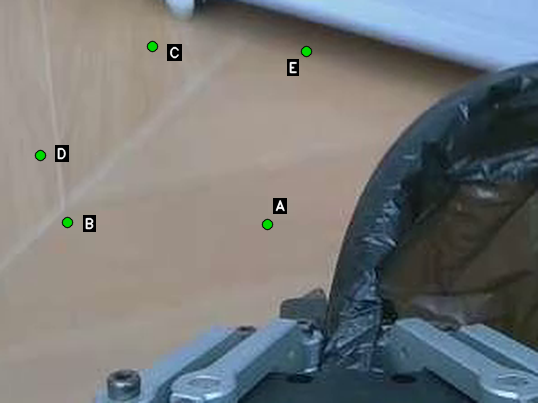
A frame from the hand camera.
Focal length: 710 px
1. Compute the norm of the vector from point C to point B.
About 27 centimetres.
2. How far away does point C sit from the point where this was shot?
Point C sits about 80 centimetres away.
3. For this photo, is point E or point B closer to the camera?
That's point B.
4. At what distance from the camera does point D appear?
I'd say 67 centimetres.
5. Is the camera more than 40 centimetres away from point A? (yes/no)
yes
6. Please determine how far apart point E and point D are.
That's roughly 31 centimetres.
